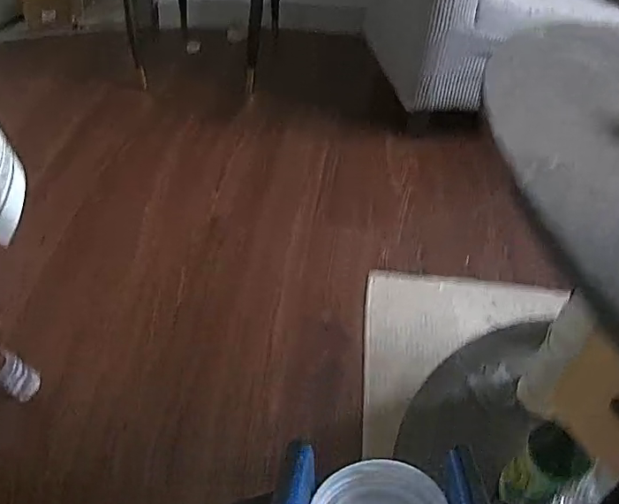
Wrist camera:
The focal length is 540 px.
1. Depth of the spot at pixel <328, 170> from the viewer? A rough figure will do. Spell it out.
one thousand one hundred millimetres
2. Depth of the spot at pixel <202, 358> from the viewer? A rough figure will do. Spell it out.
seven hundred sixty-four millimetres
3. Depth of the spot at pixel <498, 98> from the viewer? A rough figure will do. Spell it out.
two hundred forty-five millimetres
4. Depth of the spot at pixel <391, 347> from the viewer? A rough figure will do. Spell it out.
seven hundred seventy-eight millimetres
